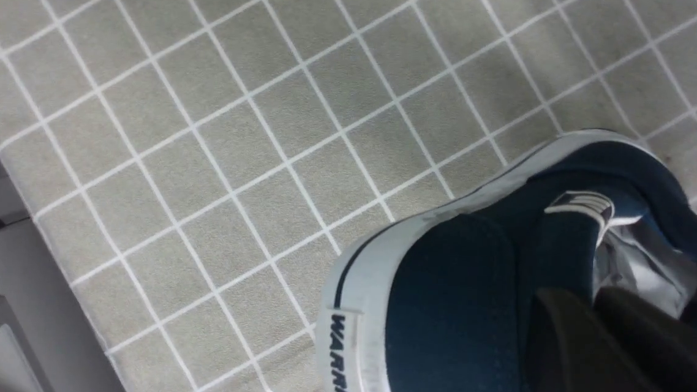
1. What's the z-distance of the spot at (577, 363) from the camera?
Looking through the camera, the spot at (577, 363) is about 3.2 inches away.
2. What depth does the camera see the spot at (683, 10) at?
The camera is separated from the spot at (683, 10) by 13.5 inches.
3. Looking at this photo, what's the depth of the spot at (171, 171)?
Along the camera's viewing axis, the spot at (171, 171) is 13.8 inches out.
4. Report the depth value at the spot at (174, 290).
The spot at (174, 290) appears at a camera distance of 13.7 inches.
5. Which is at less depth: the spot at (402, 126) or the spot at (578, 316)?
For the spot at (402, 126) versus the spot at (578, 316), closer to the camera is the spot at (578, 316).
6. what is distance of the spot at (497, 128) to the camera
Measured from the camera, the spot at (497, 128) is 13.6 inches away.
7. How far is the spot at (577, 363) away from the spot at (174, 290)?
Measured in 3D, the distance from the spot at (577, 363) to the spot at (174, 290) is 12.0 inches.
